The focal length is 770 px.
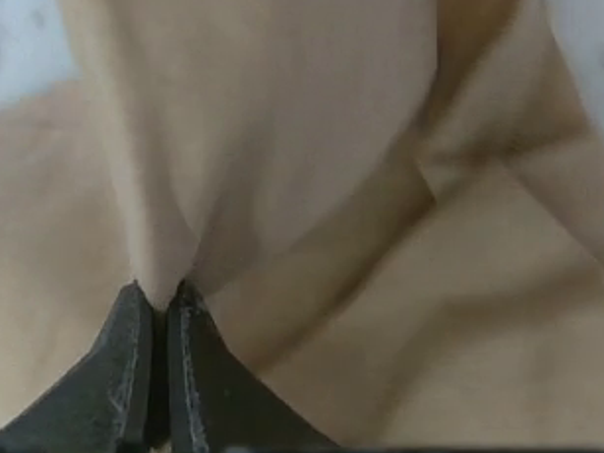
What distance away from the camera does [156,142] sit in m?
0.130

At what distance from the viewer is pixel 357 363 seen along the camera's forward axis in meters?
0.275

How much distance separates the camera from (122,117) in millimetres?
129

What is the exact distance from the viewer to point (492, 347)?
0.859ft

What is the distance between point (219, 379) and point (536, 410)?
179 millimetres

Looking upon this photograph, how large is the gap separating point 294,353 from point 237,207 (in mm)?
141

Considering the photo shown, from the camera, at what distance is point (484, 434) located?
25.7 cm

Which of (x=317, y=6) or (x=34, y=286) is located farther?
(x=34, y=286)

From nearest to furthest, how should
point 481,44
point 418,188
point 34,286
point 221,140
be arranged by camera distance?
point 221,140 → point 34,286 → point 481,44 → point 418,188

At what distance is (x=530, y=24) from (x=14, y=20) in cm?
24.2

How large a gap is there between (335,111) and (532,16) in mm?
115

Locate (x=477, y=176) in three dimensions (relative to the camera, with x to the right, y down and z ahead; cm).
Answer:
(5.8, -1.7, 27.1)

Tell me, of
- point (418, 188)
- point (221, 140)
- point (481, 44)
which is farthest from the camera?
point (418, 188)

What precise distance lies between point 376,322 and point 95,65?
0.554ft

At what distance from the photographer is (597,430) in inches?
9.76

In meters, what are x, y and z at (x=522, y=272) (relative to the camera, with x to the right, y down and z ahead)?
(0.069, 0.015, 0.263)

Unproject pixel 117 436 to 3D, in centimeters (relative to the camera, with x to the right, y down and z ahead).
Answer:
(-1.9, 2.2, 7.9)

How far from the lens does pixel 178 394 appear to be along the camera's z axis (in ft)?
0.306

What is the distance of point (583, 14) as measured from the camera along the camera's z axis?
0.276 m

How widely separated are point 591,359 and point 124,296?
0.169 metres

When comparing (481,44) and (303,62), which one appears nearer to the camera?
(303,62)

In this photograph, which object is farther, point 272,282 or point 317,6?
point 272,282

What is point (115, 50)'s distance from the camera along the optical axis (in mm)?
129
